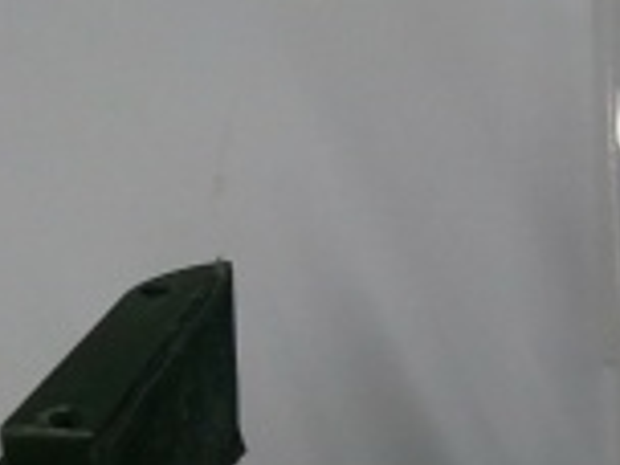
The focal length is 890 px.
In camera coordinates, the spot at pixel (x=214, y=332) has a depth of 0.092 m.
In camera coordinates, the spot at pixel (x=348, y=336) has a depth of 0.162 m.
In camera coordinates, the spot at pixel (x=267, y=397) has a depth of 0.159 m.
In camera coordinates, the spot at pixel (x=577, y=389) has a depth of 0.152 m.
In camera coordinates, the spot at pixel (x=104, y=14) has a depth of 0.201 m.
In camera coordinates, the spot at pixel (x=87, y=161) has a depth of 0.185 m.
